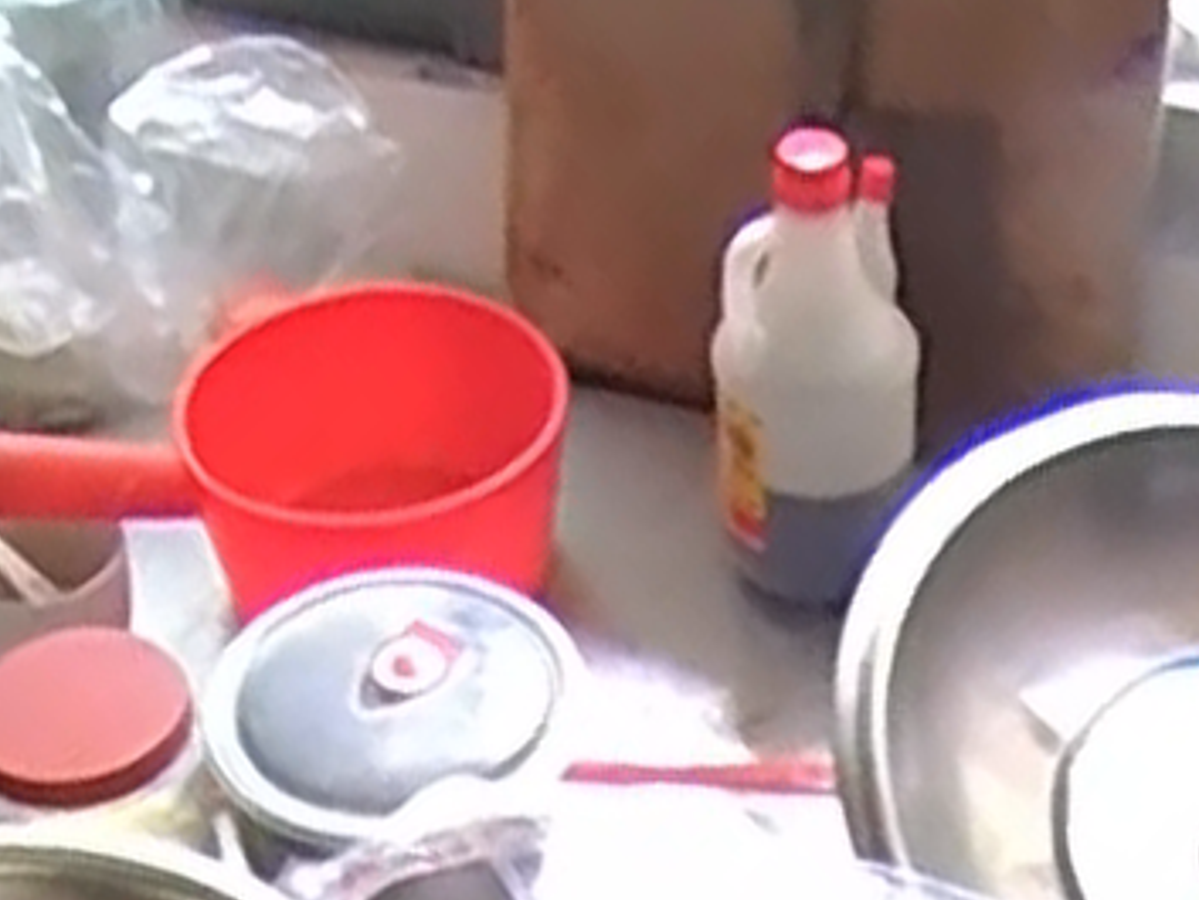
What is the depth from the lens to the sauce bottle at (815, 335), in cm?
98.7
